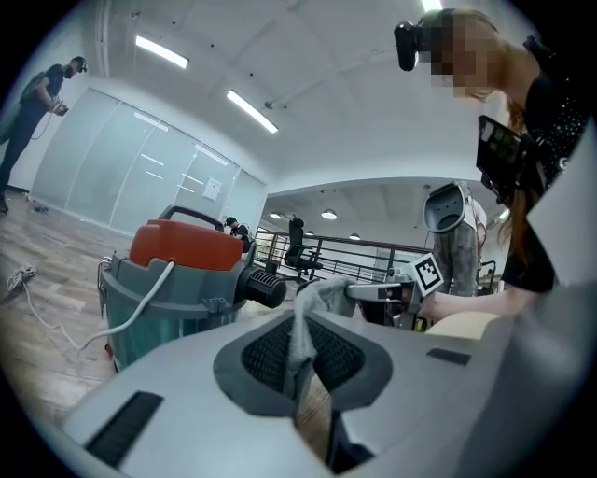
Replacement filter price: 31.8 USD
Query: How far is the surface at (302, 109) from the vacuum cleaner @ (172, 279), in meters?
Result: 4.15 m.
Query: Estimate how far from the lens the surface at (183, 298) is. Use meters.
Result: 0.17 m.
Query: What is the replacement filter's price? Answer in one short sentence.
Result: The replacement filter costs 31.8 USD.
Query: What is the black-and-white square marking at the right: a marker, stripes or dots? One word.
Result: Marker
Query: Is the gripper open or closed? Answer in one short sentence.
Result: The gripper is closed on a grey cloth.
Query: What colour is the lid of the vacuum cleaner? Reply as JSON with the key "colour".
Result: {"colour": "orange"}
